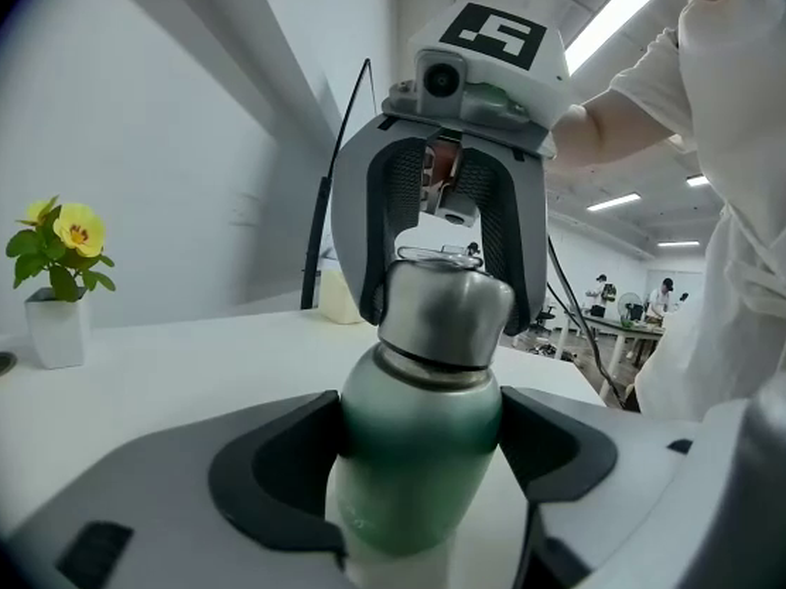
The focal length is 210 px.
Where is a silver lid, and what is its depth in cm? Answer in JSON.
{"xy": [444, 307], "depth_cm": 7.5}
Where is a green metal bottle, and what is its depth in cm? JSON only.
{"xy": [414, 473], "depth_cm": 7.0}
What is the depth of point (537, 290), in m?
0.087
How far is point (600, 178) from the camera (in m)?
3.548
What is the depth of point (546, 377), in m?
0.319
